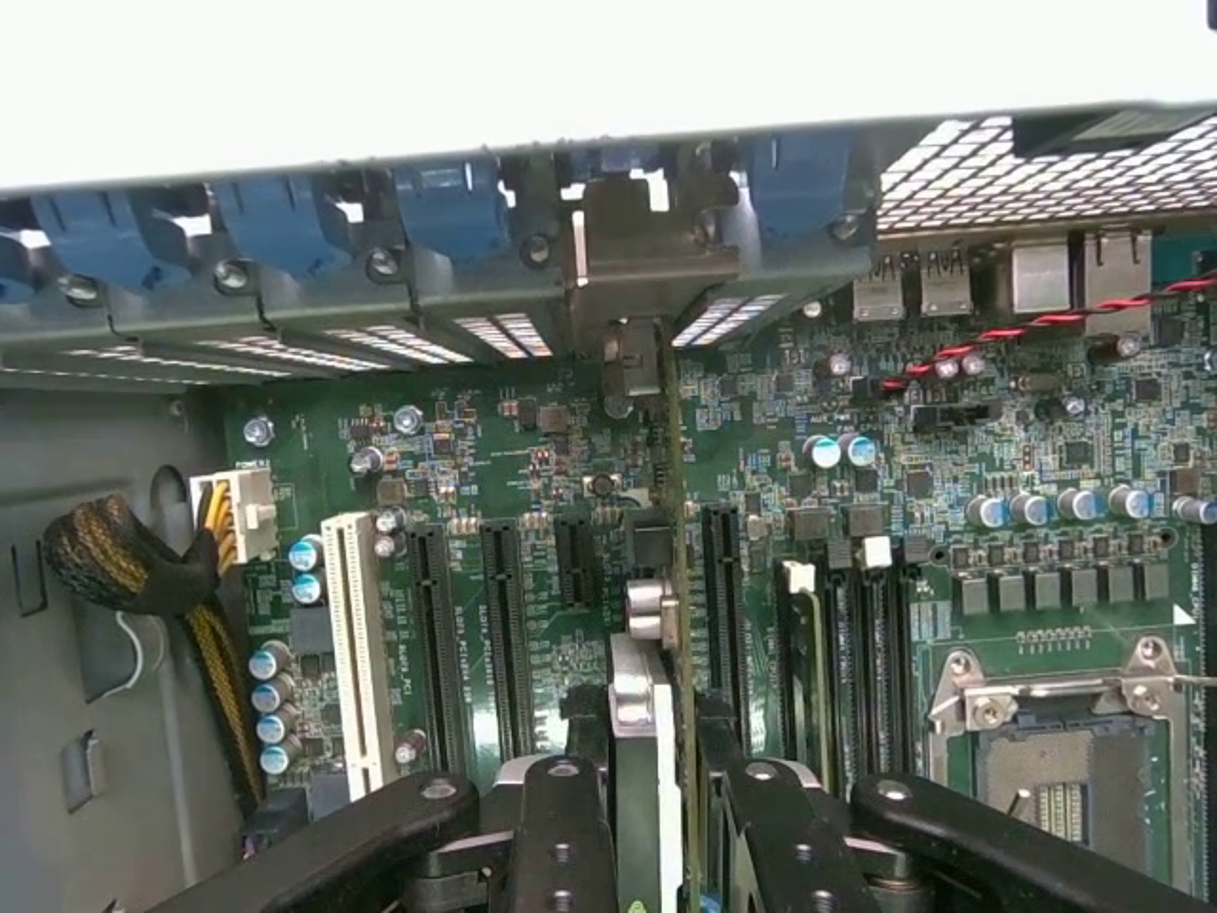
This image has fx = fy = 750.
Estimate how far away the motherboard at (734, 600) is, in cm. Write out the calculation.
Physical size ~ 27.7 cm
Edges: (247, 608), (1204, 593)
Size in the image = sqrt((1204 - 247)**2 + (608 - 593)**2) = 957 px
Depth = focal length * physical size / size in the image = 750 * 27.7 / 957 = 21.7 cm
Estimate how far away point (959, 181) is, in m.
0.137
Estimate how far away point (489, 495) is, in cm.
21.2
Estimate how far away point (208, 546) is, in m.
0.170
